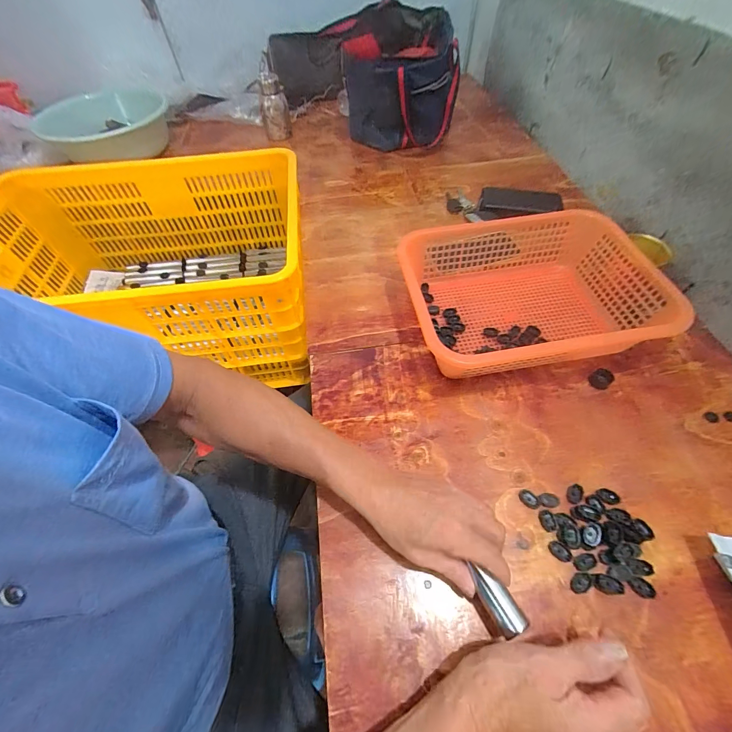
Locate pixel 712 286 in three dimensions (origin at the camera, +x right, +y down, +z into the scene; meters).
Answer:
(0.502, -0.116, 0.492)

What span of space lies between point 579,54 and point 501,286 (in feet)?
1.762

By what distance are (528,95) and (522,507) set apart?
37.67 inches

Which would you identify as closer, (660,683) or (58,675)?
(58,675)

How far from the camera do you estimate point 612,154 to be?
639mm

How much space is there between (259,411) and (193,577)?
158mm

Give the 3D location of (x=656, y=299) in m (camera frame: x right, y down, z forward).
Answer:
(0.382, -0.087, 0.446)

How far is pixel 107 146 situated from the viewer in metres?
0.832

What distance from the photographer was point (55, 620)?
0.580ft

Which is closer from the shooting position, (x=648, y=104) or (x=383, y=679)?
(x=383, y=679)

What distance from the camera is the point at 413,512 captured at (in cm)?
31.0

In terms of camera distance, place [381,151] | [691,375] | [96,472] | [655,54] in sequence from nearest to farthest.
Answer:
[96,472], [691,375], [655,54], [381,151]

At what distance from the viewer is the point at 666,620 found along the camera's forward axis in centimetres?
32.0

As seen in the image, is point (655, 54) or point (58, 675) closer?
point (58, 675)

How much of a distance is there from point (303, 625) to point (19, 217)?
1110 millimetres

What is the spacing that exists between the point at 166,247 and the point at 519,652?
1.002 meters

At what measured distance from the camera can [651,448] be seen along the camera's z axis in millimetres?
413

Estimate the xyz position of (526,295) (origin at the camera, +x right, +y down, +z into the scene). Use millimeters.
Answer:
(260, -114, 549)

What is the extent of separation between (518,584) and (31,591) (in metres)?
0.377

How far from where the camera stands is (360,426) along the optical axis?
0.445m

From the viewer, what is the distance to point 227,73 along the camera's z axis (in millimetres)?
976

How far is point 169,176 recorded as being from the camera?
72.4cm

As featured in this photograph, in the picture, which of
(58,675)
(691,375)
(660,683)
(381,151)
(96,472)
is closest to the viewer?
(58,675)
